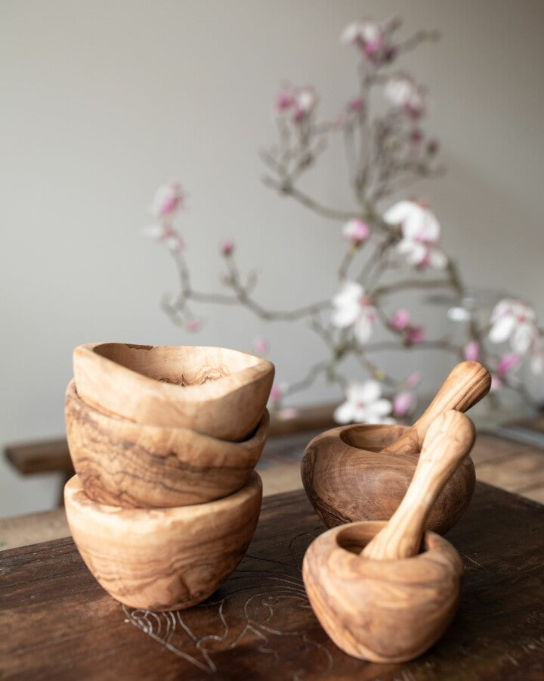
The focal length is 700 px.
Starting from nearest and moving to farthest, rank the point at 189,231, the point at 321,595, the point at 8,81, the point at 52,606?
the point at 321,595 < the point at 52,606 < the point at 8,81 < the point at 189,231

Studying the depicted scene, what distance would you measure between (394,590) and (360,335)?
2.83 ft

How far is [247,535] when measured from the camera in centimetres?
53

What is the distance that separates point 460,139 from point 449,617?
1666 mm

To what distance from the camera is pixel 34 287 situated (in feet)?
4.44

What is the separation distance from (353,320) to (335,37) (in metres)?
0.75

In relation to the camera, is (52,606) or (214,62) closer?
(52,606)

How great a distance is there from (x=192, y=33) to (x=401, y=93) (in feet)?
1.54

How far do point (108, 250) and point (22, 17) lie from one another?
445mm

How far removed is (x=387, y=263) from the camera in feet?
5.75

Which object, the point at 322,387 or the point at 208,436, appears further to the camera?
the point at 322,387

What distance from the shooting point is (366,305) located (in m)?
1.29

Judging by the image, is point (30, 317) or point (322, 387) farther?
point (322, 387)

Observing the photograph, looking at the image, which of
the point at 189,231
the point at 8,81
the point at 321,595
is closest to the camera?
the point at 321,595

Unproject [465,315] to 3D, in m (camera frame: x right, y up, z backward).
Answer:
(0.42, 0.05, -1.52)

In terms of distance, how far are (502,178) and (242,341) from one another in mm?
949

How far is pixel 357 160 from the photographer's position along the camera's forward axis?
1.71 meters

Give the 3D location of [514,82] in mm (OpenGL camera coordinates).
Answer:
(688, 730, -1998)

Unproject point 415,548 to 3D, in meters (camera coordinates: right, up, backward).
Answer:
(0.10, -0.14, -0.49)

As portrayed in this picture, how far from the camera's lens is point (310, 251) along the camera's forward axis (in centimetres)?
169

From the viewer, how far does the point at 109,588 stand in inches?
20.5

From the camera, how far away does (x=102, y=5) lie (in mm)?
1339

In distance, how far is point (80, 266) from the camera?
1.39 metres
